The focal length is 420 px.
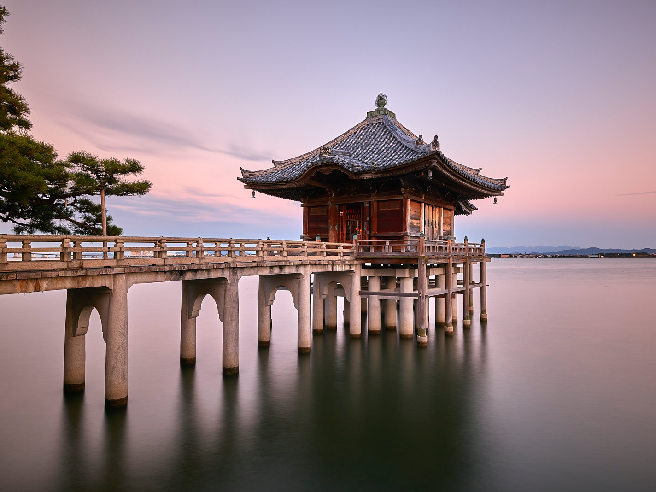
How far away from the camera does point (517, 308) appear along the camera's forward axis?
4121 centimetres

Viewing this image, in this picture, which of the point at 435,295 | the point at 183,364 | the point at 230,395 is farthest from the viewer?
the point at 435,295

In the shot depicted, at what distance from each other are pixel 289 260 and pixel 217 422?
6.51 meters

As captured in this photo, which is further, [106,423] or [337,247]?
[337,247]

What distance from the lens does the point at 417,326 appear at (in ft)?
66.6

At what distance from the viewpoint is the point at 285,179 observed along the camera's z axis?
22739mm

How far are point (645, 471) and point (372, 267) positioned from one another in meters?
14.1

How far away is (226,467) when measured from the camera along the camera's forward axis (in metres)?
9.94

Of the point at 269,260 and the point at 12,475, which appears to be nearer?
the point at 12,475

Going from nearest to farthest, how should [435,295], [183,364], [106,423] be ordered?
[106,423] < [183,364] < [435,295]

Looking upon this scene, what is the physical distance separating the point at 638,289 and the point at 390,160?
203ft

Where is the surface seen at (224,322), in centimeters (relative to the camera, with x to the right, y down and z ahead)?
(-359, 265, 1481)

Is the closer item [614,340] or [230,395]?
[230,395]

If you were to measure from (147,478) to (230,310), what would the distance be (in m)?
5.99

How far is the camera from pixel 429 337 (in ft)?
75.0

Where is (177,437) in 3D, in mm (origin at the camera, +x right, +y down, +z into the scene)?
(-4019, 5104, 11401)

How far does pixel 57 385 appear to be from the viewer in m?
15.6

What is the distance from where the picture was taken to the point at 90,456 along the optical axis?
1043 centimetres

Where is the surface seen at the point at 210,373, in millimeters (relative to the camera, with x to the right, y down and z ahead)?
(-4567, 4948, 16585)

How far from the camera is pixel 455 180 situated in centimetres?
2228

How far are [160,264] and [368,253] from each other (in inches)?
421

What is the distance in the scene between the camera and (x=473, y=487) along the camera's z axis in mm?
9233

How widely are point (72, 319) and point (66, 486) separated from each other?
4785 millimetres
